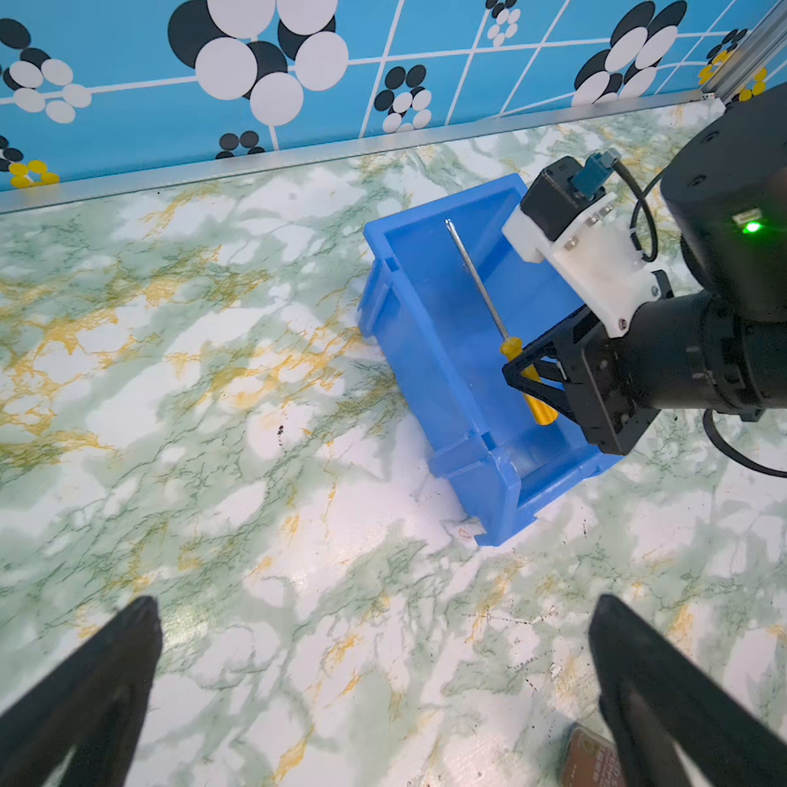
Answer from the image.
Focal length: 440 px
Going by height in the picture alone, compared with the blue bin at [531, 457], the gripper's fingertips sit lower.
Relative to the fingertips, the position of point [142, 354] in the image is higher.
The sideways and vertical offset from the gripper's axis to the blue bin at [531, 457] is 16.0 cm to the right and 16.6 cm down.
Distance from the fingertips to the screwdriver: 25.2 cm.
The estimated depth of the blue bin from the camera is 41.5 cm.
